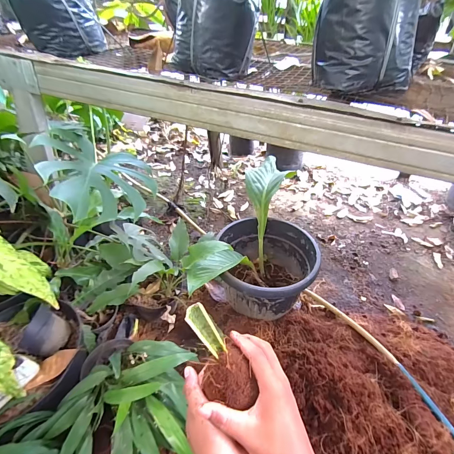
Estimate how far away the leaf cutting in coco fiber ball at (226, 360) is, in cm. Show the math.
Endpoints: (197, 302), (239, 410)
Actual span ~ 13.9 cm
Span in the image = sqrt((239 - 197)**2 + (410 - 302)**2) = 116 px
Focal length ~ 290 px
Depth = focal length * actual span / span in the image = 290 * 13.9 / 116 = 34.8 cm
